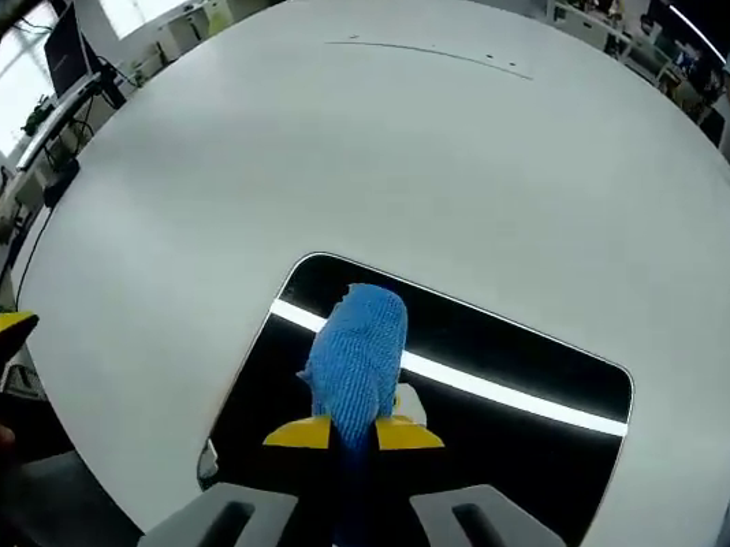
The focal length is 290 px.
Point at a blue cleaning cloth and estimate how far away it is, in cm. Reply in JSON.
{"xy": [353, 367], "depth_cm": 10.0}
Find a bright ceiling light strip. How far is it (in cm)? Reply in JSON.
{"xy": [425, 367], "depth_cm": 12.9}
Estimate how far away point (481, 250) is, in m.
0.15
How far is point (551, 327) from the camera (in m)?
0.13
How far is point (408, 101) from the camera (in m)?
0.22
